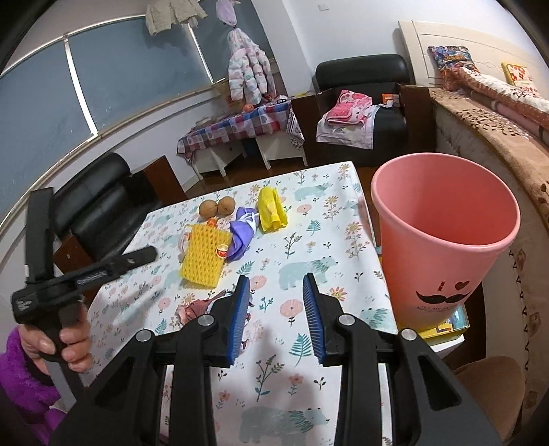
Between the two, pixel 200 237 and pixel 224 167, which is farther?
pixel 224 167

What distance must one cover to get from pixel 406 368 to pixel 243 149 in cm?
239.8

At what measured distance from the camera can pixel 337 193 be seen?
0.321m

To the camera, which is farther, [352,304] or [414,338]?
[352,304]

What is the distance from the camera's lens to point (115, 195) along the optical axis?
1196mm

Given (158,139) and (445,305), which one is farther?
(158,139)

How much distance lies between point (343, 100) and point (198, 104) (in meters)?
1.658

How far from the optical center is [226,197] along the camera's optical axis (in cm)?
37.4

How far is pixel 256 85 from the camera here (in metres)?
1.492

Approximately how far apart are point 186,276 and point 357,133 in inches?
48.53

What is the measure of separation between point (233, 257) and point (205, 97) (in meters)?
2.501

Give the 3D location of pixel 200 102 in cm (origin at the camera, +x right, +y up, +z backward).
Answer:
(-86.2, 143.2, -203.5)

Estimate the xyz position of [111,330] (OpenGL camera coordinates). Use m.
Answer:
(-0.260, -0.165, -0.229)

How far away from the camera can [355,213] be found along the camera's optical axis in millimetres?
265

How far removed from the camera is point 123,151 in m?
1.404

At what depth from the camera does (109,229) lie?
3.468ft

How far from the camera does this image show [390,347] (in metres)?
0.065
